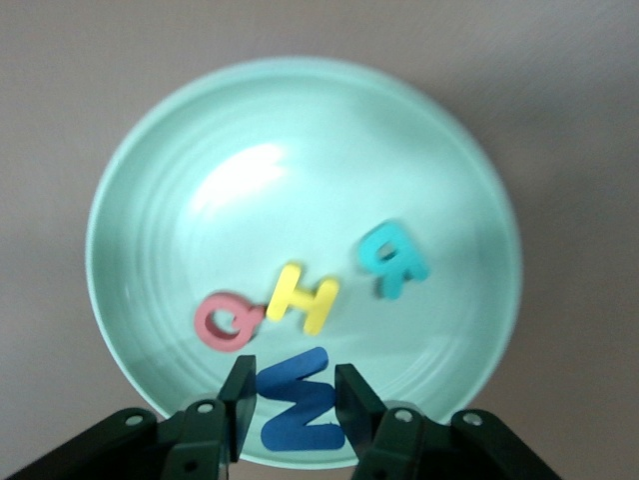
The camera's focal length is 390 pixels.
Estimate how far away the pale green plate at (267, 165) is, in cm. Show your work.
Actual size ≈ 19.2 cm
Edge pixels: (88, 233), (518, 243)
Apparent size = √((518 − 88)² + (243 − 233)²) = 430 px
Distance = focal length × actual size ÷ apparent size = 390 × 19.2 ÷ 430 = 17.4 cm
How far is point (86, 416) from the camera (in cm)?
23.6
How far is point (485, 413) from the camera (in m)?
0.11
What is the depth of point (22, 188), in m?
0.20
